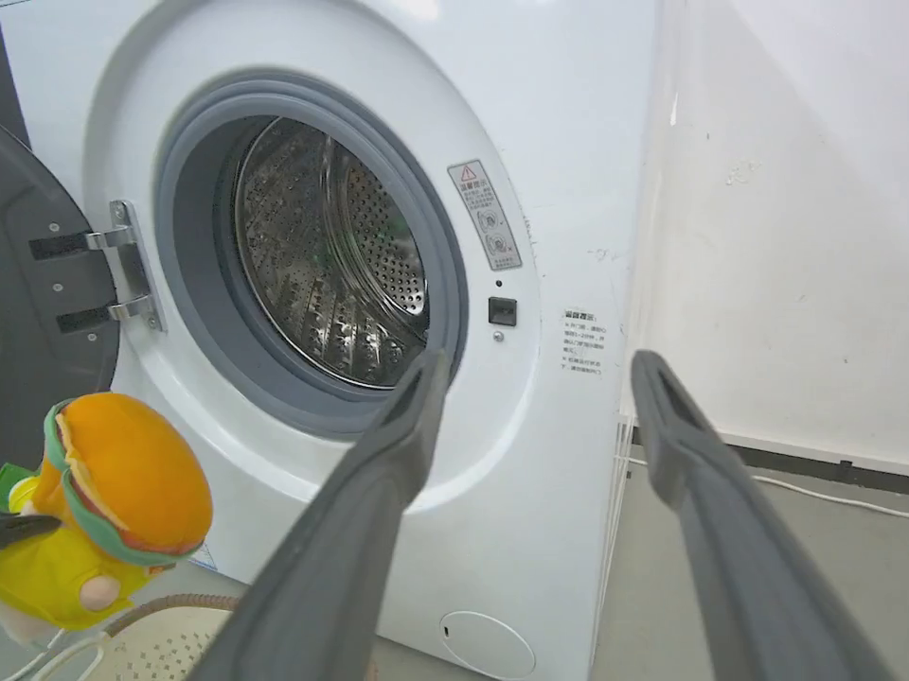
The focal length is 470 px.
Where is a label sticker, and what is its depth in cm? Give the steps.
Pixel: (467, 173)
Endpoints: (463, 163), (509, 267)
Span in the image = √((509 - 463)² + (267 - 163)²) = 114 px
Real span ≈ 8.0 cm
Distance from the camera = focal length · real span / span in the image = 470 · 8.0 / 114 = 33.0 cm
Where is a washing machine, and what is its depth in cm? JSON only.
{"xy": [315, 195], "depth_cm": 61.9}
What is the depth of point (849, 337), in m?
0.762
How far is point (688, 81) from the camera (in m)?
0.706
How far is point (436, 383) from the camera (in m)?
0.101
